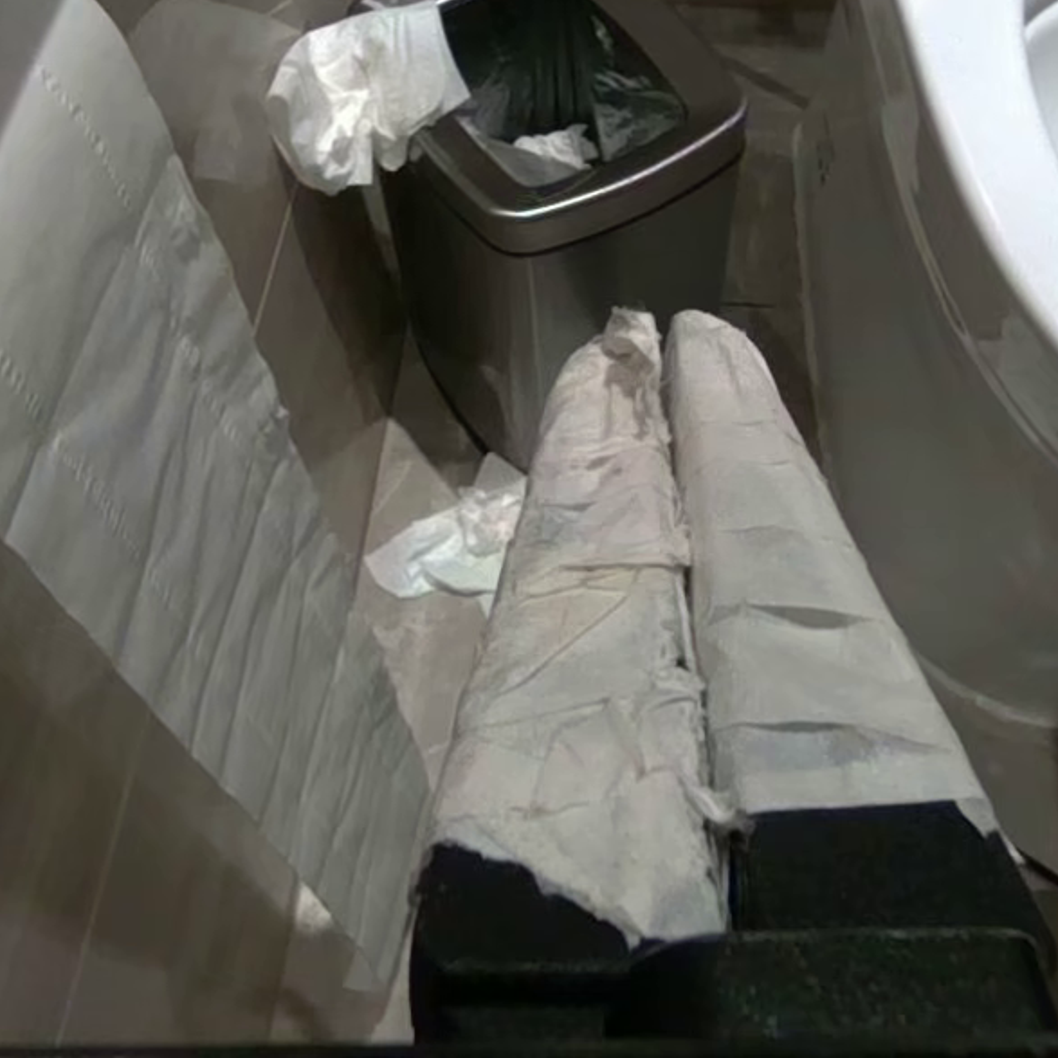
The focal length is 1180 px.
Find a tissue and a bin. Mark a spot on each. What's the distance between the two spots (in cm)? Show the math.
Tissue: pixel (364, 82), depth ~ 66.2 cm
Bin: pixel (532, 240), depth ~ 64.1 cm
Offset in the image plane ~ 13.2 cm
Depth offset = 66.2 - 64.1 = 2.1 cm
Straight-line distance = sqrt(offset in the image plane**2 + depth offset**2) = sqrt(13.2**2 + 2.1**2) = 13.4 cm
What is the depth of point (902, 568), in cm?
79.6
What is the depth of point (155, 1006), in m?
0.535
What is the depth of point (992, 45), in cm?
50.1
